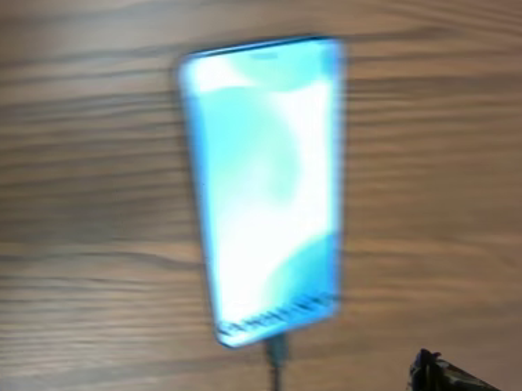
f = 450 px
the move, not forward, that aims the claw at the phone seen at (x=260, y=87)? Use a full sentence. The lateral and vertical move bringing the gripper in line with the phone seen at (x=260, y=87) is 2.7 cm to the right and 3.6 cm up.
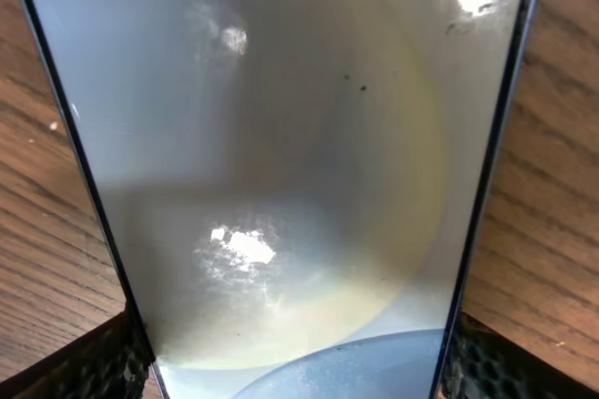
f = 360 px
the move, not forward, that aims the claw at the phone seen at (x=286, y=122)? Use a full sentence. The lateral and vertical move bringing the gripper in line with the phone seen at (x=286, y=122) is 0.1 cm to the left and 5.6 cm up.
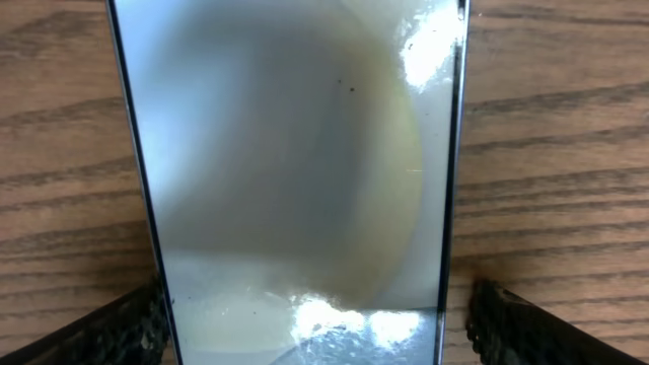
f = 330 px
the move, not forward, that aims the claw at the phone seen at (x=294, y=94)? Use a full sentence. The lateral and vertical move bringing the gripper in line with the phone seen at (x=294, y=94) is 0.6 cm to the left and 5.7 cm up.
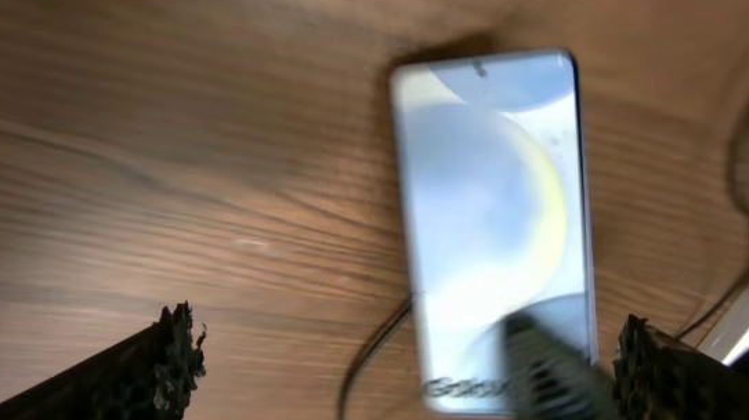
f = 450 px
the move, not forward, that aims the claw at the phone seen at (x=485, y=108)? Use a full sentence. The lateral and vertical move bringing the gripper in line with the phone seen at (x=485, y=108) is 3.1 cm to the right and 2.2 cm up.
